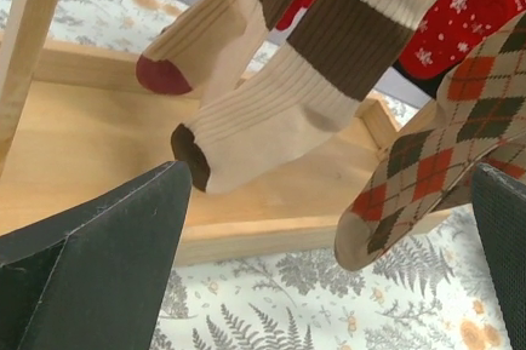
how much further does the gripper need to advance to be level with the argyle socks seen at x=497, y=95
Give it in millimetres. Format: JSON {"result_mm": 146}
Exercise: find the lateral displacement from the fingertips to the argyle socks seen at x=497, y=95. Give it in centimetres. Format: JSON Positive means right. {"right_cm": 11.8}
